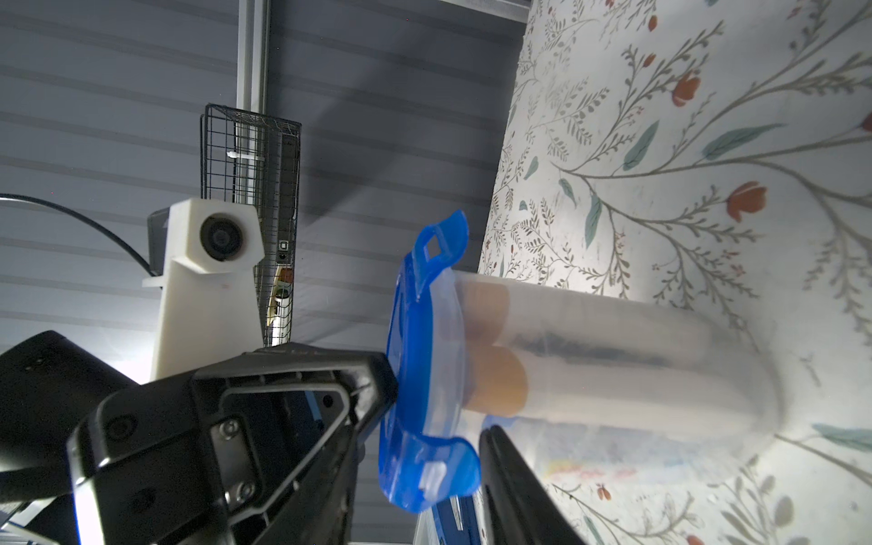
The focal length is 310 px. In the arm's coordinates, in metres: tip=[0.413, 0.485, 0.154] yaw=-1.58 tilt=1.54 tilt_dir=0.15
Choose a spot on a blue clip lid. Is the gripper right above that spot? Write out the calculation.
Blue clip lid: pixel (410, 359)
Where the gripper would land: (542, 456)
Gap right in the image ~ 0.018 m (as if seen from straight overhead; perspective puts the point's pixel left of the landing spot)
Gap up in the image ~ 0.014 m
Image right, in the arm's axes = (cos(yaw), sin(yaw)) = (cos(-1.58), sin(-1.58)) = (-0.009, -1.000)
Image up, in the arm's axes = (-sin(yaw), cos(yaw)) = (1.000, -0.009)
Move = gap right * image right + gap up * image up = 0.018 * (-0.009, -1.000) + 0.014 * (1.000, -0.009) = (0.014, -0.018) m
Target = tip + move = (0.413, 0.485) + (0.014, -0.018) = (0.427, 0.467) m
Distance to move = sqrt(0.014**2 + (-0.018)**2) = 0.023 m
Lined up (within 0.02 m)? 0.023 >= 0.02, so no
